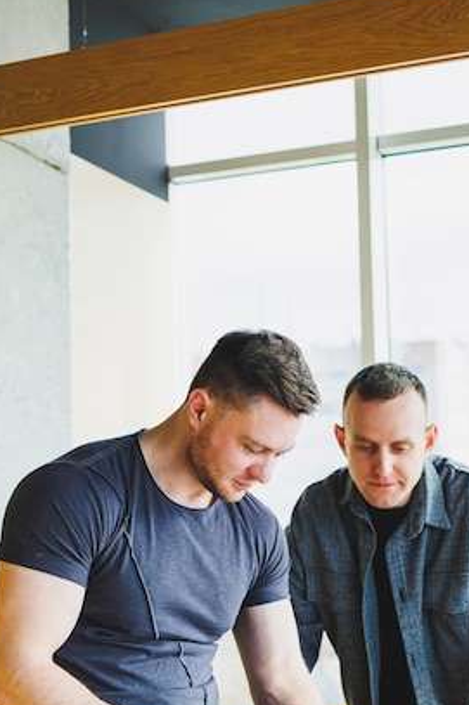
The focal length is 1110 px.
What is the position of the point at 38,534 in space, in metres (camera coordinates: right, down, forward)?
(-0.33, 0.31, 1.86)

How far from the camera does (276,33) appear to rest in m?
2.90

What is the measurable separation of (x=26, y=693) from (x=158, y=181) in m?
3.77

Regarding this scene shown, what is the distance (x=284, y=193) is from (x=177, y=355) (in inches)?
36.9

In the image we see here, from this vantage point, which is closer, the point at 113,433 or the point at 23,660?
the point at 23,660

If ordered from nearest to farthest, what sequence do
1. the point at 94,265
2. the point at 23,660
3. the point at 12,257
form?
the point at 23,660 → the point at 12,257 → the point at 94,265

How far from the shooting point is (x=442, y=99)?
15.9 ft

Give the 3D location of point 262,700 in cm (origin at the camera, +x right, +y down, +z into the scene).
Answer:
(6, 71, 222)

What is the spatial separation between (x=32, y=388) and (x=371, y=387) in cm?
153

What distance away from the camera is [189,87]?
2.99 m

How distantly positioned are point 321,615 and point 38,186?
1855mm

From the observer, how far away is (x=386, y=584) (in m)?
2.56

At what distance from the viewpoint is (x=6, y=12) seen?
367cm

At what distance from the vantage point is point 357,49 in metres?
2.82

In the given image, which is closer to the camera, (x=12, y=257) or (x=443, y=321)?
(x=12, y=257)

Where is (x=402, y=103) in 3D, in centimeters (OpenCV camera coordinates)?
(74, -110, 493)

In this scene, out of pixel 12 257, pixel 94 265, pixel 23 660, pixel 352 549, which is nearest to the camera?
pixel 23 660

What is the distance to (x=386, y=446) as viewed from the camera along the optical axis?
247 cm

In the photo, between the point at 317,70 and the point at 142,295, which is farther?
the point at 142,295

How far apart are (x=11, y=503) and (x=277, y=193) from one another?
3.54 m

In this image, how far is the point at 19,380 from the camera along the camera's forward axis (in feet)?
11.9

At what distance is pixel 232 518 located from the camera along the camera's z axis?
216cm

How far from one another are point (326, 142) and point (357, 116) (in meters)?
0.23
